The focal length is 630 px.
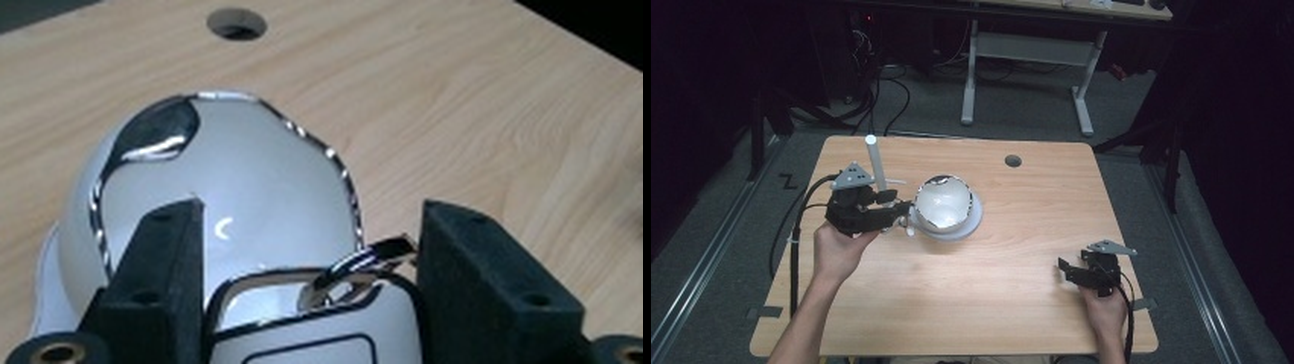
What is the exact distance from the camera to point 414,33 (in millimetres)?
560

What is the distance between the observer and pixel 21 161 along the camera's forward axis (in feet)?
1.24

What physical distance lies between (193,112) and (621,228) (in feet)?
1.02

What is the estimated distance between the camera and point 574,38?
1.976 ft

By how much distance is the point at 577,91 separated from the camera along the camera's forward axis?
1.778 ft

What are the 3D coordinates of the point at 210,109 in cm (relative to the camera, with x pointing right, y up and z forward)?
(-5.2, 3.4, 29.2)

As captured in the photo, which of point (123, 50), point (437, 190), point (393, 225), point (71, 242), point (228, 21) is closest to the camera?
point (71, 242)

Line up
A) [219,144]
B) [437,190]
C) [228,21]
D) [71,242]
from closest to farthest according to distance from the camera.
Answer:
[71,242]
[219,144]
[437,190]
[228,21]

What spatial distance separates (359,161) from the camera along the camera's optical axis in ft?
1.43

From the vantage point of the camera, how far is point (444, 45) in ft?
1.82

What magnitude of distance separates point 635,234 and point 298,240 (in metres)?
0.25

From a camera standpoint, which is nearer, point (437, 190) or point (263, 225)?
point (263, 225)

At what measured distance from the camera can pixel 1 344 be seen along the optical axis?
0.29m

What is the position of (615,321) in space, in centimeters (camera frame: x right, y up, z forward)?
(16.9, -8.1, 38.1)

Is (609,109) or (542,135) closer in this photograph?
(542,135)

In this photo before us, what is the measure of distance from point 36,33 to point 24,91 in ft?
0.23

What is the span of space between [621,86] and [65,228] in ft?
1.58

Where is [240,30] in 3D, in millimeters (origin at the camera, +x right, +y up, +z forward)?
(-68, 124, 523)

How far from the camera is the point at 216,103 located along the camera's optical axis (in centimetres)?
29.2

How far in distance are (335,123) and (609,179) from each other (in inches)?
7.74

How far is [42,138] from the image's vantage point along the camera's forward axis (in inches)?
15.52

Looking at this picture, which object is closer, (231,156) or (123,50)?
(231,156)

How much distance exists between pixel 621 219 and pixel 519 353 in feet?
1.34
